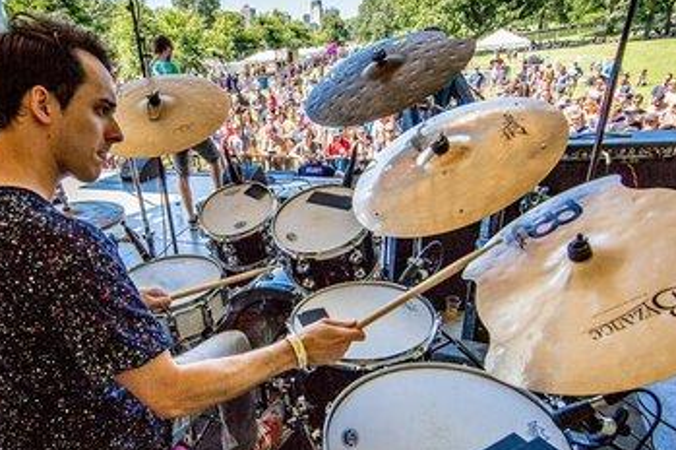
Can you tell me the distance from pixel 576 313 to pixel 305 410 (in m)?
1.27

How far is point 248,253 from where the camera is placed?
3029 millimetres

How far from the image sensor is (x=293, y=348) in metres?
1.32

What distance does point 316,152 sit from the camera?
10430 mm

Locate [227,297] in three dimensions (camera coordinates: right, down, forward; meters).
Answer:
(-0.71, 0.47, 2.81)

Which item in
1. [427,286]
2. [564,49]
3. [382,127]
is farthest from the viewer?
[564,49]

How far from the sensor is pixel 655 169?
12.1 ft

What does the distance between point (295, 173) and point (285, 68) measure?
857 inches

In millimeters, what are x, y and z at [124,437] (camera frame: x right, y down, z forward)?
(-590, 587, 1138)

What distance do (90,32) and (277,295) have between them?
1721mm

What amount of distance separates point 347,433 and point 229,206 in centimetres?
226

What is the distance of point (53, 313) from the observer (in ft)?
3.10

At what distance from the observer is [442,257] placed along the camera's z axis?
3.51 m

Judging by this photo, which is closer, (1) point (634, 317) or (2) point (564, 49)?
(1) point (634, 317)

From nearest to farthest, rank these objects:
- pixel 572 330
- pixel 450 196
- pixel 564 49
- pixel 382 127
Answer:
pixel 572 330
pixel 450 196
pixel 382 127
pixel 564 49

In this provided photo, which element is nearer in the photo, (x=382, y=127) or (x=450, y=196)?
(x=450, y=196)

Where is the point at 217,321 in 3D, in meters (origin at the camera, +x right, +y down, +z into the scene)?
(-0.75, 0.60, 2.70)

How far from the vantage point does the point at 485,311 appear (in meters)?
1.28

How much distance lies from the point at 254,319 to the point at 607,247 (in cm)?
189

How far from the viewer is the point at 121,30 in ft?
82.8

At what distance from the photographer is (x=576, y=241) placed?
1220mm

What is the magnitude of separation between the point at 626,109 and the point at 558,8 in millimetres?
37749

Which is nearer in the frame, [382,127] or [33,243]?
[33,243]
